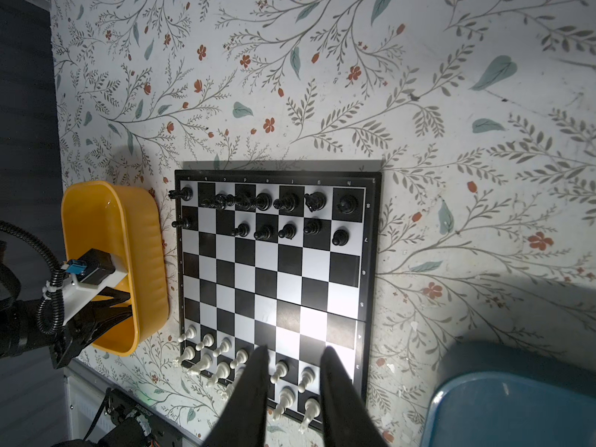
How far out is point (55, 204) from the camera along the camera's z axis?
1.824 ft

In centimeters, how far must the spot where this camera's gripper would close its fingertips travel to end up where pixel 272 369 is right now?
25.7

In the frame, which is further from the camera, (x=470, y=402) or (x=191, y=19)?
(x=191, y=19)

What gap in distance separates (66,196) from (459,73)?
0.541m

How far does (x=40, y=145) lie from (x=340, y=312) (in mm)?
688

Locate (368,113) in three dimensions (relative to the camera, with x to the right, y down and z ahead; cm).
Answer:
(7.1, -10.4, 25.0)

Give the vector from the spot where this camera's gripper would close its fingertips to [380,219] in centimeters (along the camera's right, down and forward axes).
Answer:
(8.7, -5.2, 16.3)

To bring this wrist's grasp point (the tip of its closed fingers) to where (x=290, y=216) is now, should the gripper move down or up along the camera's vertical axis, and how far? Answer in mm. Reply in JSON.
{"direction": "up", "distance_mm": 56}

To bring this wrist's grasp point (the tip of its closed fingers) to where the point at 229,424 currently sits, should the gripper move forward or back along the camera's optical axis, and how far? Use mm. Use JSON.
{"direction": "back", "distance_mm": 35}

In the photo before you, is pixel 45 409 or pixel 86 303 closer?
pixel 86 303

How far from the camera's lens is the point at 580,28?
0.182 m

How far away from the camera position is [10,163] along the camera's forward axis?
19.09 inches

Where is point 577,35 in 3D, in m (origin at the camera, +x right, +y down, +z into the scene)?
(0.205, -0.129, 0.184)

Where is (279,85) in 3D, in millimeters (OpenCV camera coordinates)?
(-21, -151, 287)

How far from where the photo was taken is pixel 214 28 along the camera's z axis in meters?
0.315

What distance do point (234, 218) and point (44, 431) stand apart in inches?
29.87

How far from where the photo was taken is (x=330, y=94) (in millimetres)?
264

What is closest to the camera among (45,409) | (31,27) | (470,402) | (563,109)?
(563,109)

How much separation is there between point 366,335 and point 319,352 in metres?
0.060

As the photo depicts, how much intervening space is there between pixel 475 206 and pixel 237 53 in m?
0.306

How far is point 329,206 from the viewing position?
0.861 feet

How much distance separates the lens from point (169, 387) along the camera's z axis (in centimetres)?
44.2

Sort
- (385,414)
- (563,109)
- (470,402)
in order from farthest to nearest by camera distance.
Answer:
(385,414) → (470,402) → (563,109)

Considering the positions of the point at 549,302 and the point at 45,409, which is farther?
the point at 45,409

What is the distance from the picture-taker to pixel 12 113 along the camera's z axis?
478 mm

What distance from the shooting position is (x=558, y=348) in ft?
0.692

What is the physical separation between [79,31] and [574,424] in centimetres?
80.9
